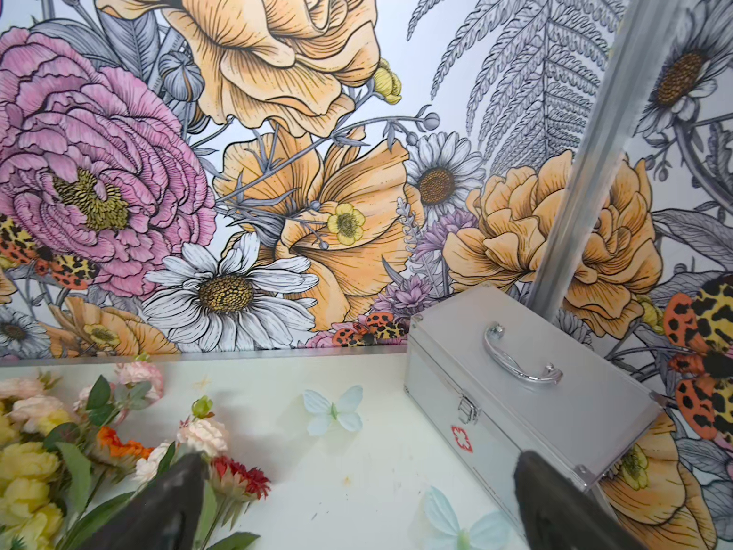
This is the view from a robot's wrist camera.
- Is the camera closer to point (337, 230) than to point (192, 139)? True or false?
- False
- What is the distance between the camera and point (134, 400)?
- 51.2 cm
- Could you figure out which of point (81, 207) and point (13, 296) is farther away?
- Point (13, 296)
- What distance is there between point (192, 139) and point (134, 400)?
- 40.5 cm
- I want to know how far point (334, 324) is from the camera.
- 62.8 cm
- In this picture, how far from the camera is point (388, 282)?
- 58.0 cm
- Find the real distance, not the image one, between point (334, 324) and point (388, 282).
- 14.0 cm
